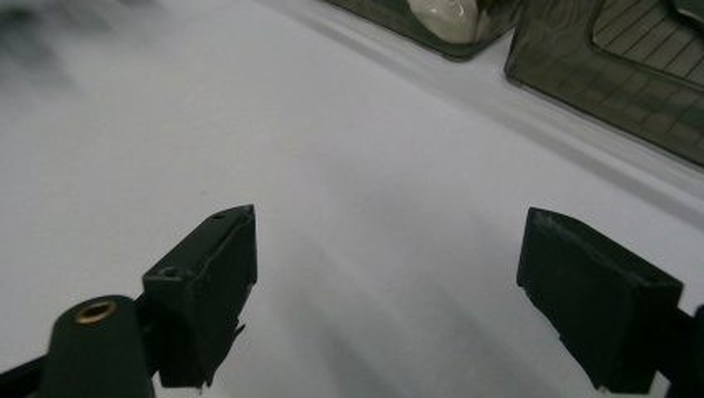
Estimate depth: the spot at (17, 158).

It's 7.3in away.

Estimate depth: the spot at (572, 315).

It's 3.0in away.

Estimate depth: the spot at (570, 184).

It's 5.9in away.

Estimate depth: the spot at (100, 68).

It's 9.2in away.

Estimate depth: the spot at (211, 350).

It's 2.7in away.

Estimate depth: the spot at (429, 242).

It's 5.4in away.

